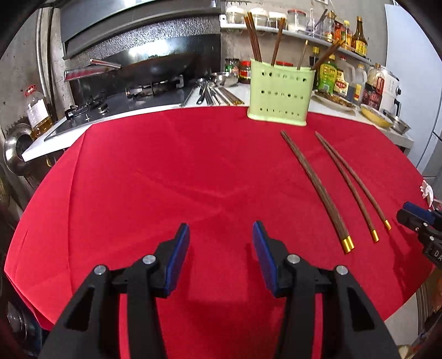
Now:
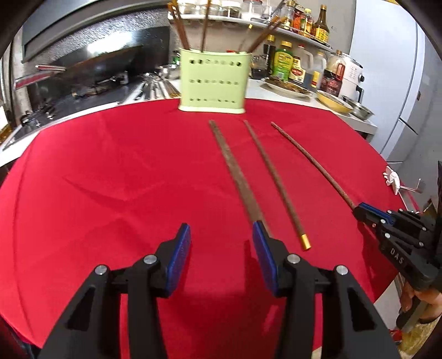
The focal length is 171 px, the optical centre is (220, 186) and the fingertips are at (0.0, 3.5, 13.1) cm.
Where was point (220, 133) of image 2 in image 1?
[293, 143]
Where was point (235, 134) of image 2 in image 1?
[305, 145]
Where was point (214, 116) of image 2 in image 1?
[281, 127]
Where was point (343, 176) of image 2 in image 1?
[387, 187]
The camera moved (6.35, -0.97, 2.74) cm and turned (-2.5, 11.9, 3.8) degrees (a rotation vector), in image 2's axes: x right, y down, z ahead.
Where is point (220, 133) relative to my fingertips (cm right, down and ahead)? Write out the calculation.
Same point in image 1: (293, 143)
Lens distortion: too large to triangulate
Estimated depth ≈ 26.3 cm
Right of the camera ≈ 0.0 cm
Down from the camera ≈ -8.5 cm
Offset = (right, down, depth) - fingertips = (0.0, -8.5, 26.3) - (0.0, 3.5, 13.1) = (0.0, -12.0, 13.2) cm
Between the fingers? no
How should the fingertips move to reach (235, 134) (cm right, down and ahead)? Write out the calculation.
Same point in image 1: (305, 145)
Lens distortion: too large to triangulate
Estimated depth ≈ 27.1 cm
Right of the camera ≈ 2.5 cm
Down from the camera ≈ -8.4 cm
Offset = (right, down, depth) - fingertips = (2.5, -8.4, 27.1) - (0.0, 3.5, 13.1) = (2.5, -11.9, 14.0) cm
Between the fingers? no
